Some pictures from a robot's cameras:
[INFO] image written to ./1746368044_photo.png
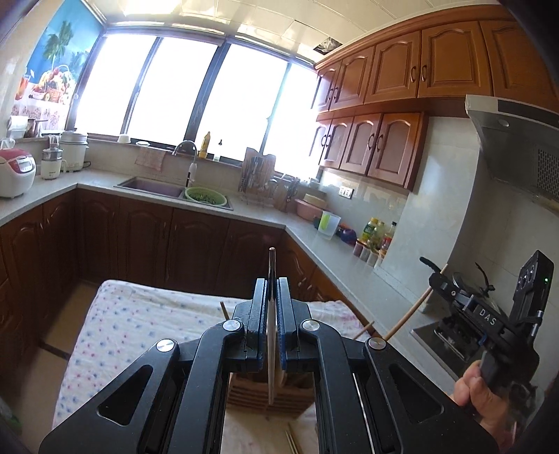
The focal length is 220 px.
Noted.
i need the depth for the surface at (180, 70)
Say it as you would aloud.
One hundred forty-four centimetres.

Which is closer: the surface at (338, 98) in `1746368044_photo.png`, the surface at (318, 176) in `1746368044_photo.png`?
The surface at (338, 98) in `1746368044_photo.png`.

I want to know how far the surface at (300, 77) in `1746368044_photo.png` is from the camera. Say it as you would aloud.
One hundred seventy-four centimetres.

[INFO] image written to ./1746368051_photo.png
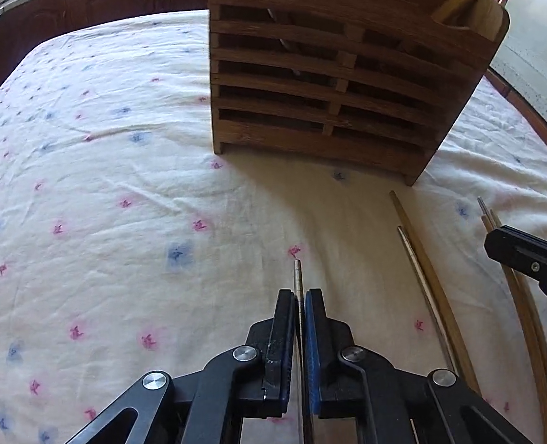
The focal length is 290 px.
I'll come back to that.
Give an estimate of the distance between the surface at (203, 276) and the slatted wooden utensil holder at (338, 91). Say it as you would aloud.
Twelve centimetres.

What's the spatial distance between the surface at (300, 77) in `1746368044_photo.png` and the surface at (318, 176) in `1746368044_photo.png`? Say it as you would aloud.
One hundred six centimetres.

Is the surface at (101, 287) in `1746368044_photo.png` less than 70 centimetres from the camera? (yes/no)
Yes.

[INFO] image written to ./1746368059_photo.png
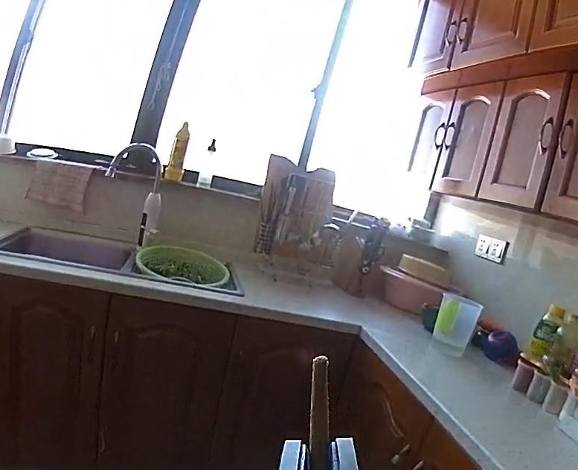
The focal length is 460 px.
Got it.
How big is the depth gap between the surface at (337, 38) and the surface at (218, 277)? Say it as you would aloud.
Forty-eight centimetres.

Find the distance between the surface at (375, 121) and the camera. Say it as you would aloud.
Two hundred centimetres.

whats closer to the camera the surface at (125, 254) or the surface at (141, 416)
The surface at (141, 416).

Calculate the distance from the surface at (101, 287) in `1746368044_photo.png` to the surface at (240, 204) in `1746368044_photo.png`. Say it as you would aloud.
One hundred twenty-two centimetres.

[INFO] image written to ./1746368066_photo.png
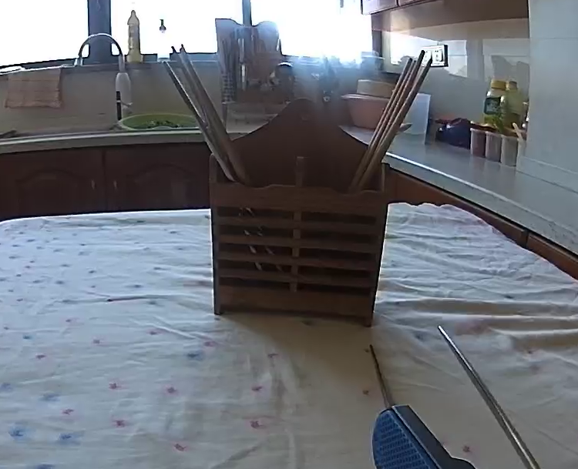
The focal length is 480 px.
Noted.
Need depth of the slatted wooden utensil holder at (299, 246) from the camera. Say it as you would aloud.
Thirty-nine centimetres.

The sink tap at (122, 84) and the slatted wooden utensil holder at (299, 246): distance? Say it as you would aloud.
One hundred fifty-five centimetres.

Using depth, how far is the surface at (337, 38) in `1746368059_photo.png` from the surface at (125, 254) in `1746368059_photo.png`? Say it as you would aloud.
One hundred twenty-six centimetres.

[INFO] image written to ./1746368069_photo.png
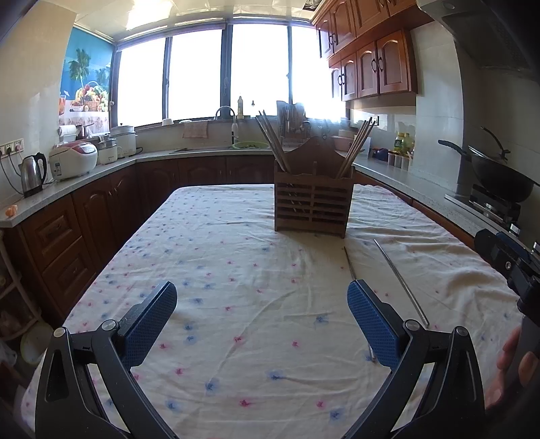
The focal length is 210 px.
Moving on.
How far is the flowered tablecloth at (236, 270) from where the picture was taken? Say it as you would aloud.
Twenty-nine centimetres.

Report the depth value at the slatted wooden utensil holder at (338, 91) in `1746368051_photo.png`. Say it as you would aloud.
Fourteen centimetres.

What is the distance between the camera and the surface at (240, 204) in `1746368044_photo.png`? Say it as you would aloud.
One hundred fifty-eight centimetres.

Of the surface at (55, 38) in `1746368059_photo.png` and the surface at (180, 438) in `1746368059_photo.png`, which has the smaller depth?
The surface at (180, 438) in `1746368059_photo.png`.

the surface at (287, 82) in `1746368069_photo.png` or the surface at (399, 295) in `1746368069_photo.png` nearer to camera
The surface at (399, 295) in `1746368069_photo.png`.

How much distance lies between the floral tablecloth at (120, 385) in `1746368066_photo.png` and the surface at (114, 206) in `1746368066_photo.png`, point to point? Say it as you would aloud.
One hundred twenty-one centimetres.

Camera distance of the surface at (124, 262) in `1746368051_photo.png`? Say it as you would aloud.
Thirteen centimetres.

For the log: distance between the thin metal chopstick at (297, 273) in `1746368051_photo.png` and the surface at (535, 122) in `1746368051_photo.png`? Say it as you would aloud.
Fifty centimetres.

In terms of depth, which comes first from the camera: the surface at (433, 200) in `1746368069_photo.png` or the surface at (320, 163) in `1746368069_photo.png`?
The surface at (320, 163) in `1746368069_photo.png`.

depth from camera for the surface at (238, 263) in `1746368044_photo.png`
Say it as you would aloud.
One hundred forty-one centimetres.

